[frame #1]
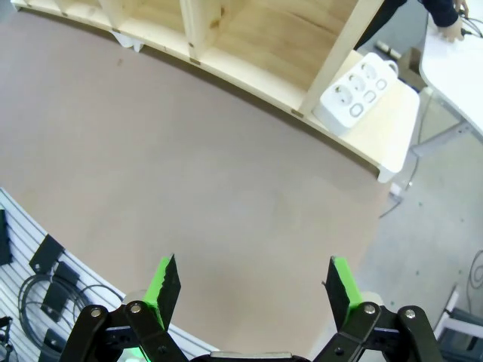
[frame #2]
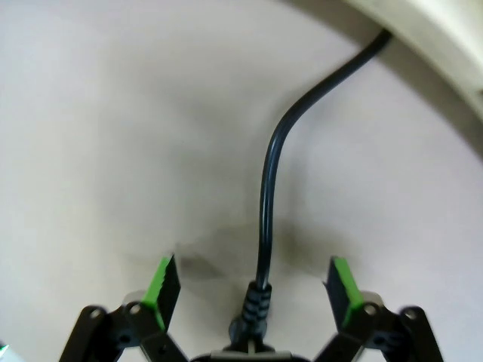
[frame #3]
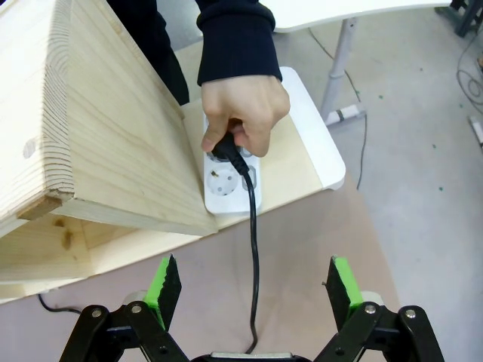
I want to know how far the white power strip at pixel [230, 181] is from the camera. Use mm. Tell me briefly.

It's roughly 334 mm from the lens.

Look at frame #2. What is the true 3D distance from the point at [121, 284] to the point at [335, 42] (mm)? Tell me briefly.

Approximately 195 mm.

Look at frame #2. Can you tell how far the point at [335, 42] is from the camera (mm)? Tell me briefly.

128 mm or so.

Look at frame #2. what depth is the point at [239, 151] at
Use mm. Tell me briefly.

About 141 mm.

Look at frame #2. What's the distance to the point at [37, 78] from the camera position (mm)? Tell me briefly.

The point at [37, 78] sits about 132 mm away.

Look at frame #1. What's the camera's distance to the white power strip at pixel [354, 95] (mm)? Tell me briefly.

Somewhere near 399 mm.

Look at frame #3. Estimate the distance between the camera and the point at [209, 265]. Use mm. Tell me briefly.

Maybe 402 mm.

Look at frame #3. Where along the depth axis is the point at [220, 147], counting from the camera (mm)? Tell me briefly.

292 mm from the camera.

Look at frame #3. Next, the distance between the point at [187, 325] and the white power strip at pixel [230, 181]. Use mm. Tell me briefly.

239 mm

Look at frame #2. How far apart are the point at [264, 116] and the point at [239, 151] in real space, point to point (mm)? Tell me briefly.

Somewhere around 22 mm.

